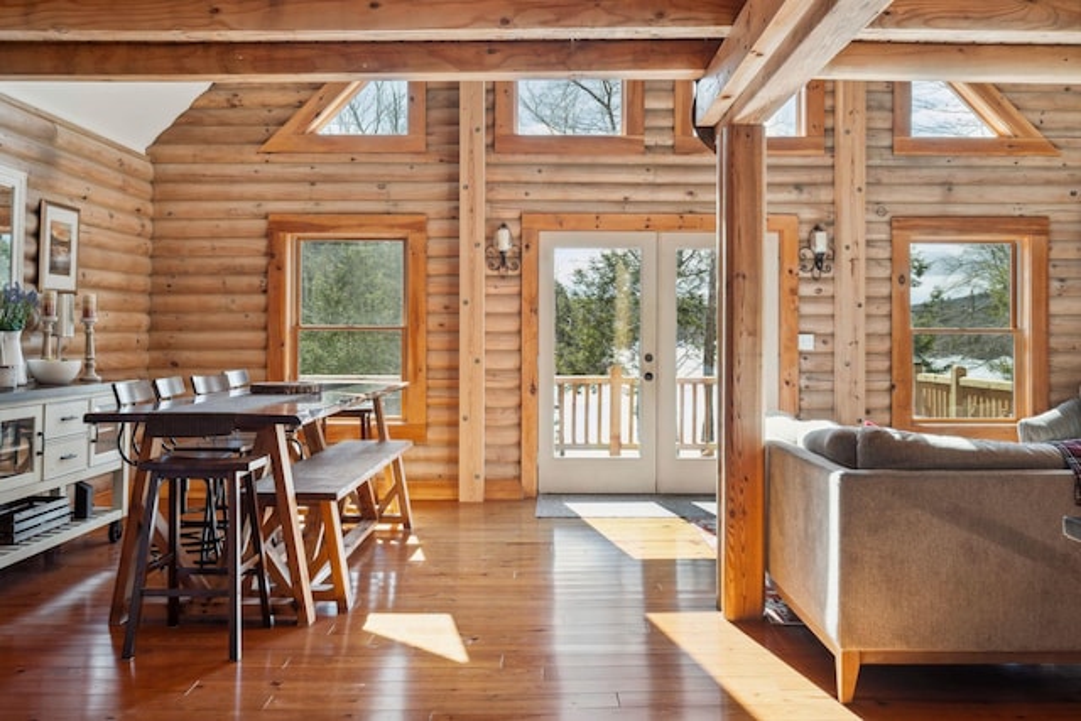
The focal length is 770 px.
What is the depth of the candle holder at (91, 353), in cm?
451.6
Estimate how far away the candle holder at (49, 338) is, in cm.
444.5
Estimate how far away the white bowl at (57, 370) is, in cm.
418.4
